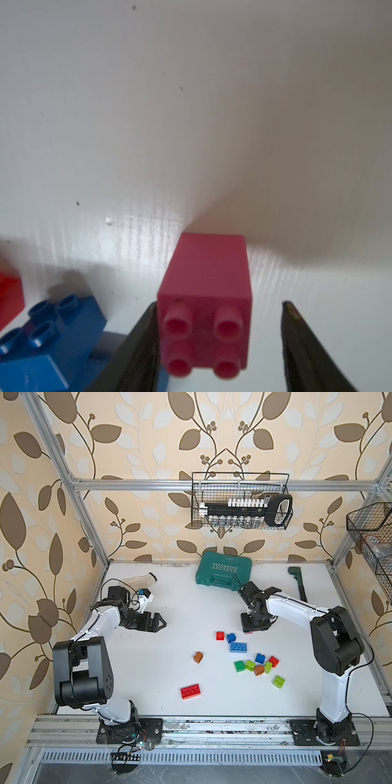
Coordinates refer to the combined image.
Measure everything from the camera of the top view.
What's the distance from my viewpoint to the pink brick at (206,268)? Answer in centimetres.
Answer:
8.3
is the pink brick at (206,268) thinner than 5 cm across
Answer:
yes
